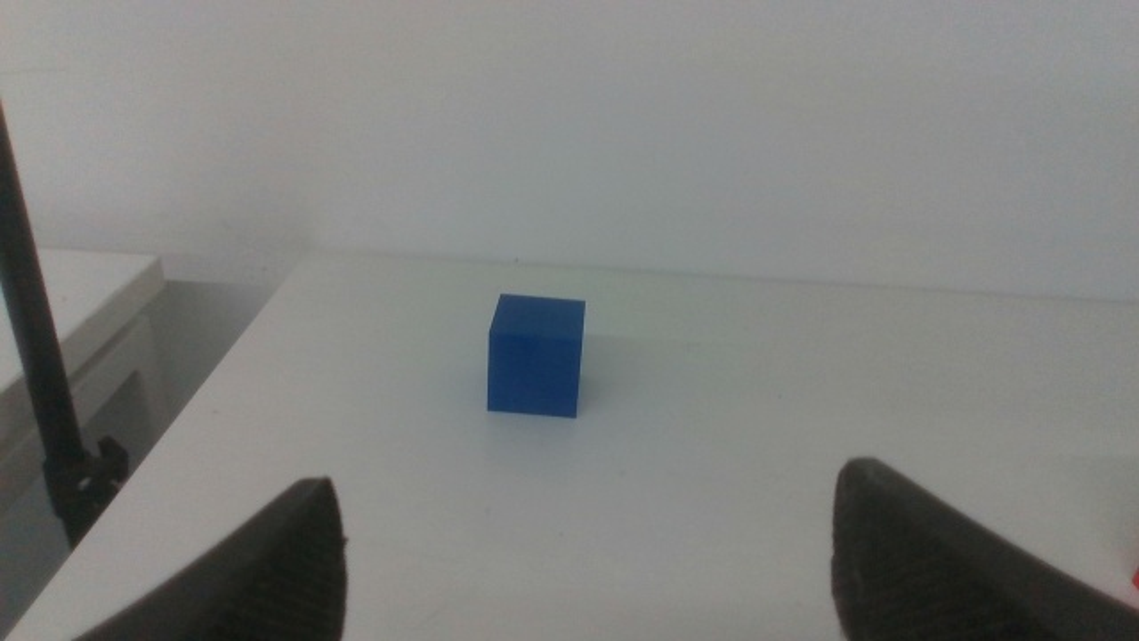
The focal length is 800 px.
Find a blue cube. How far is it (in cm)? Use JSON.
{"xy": [536, 357], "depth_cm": 44.1}
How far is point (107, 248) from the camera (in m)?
0.654
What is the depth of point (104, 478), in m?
0.464
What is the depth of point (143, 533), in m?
0.361
